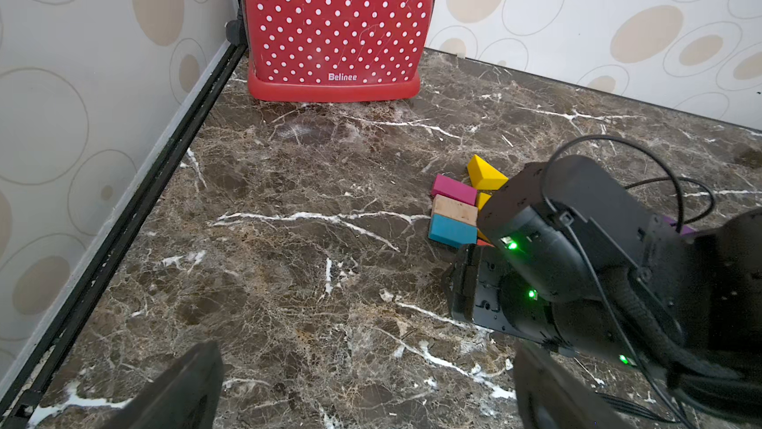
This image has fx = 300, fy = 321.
**Left/right offset of the small blue block at column 449, row 231 with respect to the end effector?**
4.4 in to the right, approximately.

**What advance is still needed to bring the fingertips level with the small blue block at column 449, row 231?**
10.2 in ahead.

**Tell me whether the pink block at column 452, row 188 is left or right of the end effector.**
Hmm, right.

**How far forward of the tool tip is the pink block at column 452, row 188, along the tool axis?**
About 12.3 in along the axis.

